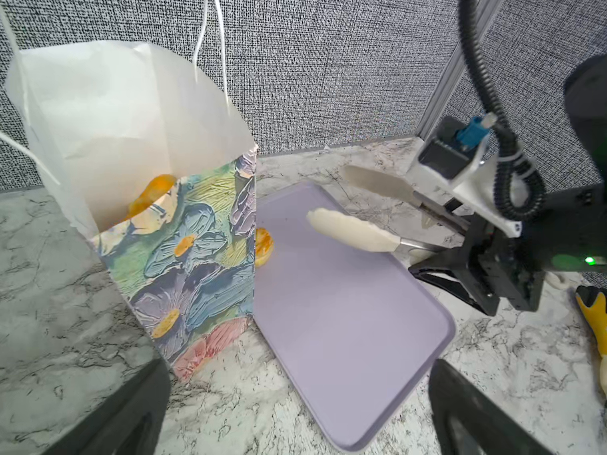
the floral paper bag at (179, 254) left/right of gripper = left
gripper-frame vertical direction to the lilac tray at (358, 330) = down
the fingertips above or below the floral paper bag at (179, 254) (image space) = below
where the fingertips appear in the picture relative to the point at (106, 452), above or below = above
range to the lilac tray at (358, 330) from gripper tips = 32.9 centimeters
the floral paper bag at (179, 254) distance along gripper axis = 10.1 centimeters
